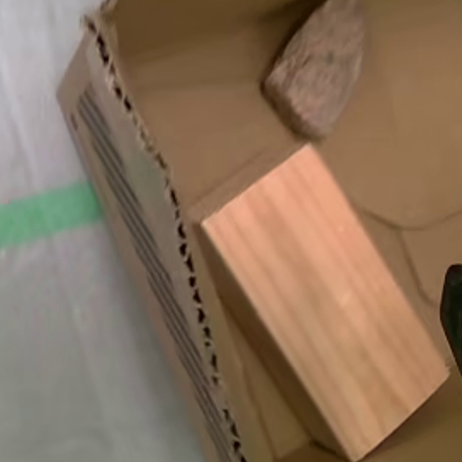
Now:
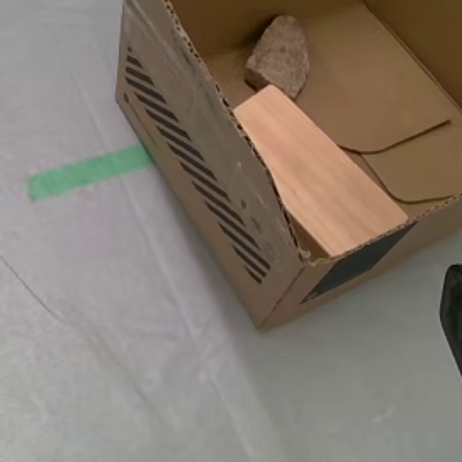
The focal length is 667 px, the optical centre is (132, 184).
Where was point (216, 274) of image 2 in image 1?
[170, 403]
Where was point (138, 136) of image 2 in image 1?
[84, 168]
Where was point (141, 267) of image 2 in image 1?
[67, 390]
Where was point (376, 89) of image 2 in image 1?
[440, 118]
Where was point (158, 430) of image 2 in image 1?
out of view
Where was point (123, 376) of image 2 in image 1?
out of view
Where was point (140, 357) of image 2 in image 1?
out of view
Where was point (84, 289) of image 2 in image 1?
out of view
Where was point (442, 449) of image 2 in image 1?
out of view
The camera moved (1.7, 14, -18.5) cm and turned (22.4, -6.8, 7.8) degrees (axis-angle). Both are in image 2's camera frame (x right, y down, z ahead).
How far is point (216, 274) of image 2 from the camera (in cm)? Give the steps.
Same point in image 1: (170, 403)
Lens distortion: small
Without the rotation = (170, 403) rotated by (-22.4, 6.8, -7.8) degrees = (330, 747)
Shift in y = 747 - 274 = 473 px
Pixels from centre = 747 - 184 = 563 px
Depth = (focal length × move down - pixels from centre × move ahead) / shift = (667 × 14 - 563 × (-18.5)) / 473 = (9338 - (-10415.5)) / 473 = 19753.5 / 473 = 41.8 cm
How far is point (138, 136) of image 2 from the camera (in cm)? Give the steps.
Same point in image 1: (84, 168)
Lens distortion: small
Without the rotation = (84, 168) rotated by (-22.4, 6.8, -7.8) degrees = (180, 441)
Shift in y = 441 - 136 = 305 px
Pixels from centre = 441 - 184 = 257 px
Depth = (focal length × move down - pixels from centre × move ahead) / shift = (667 × 14 - 257 × (-18.5)) / 305 = (9338 - (-4754.5)) / 305 = 14092.5 / 305 = 46.2 cm
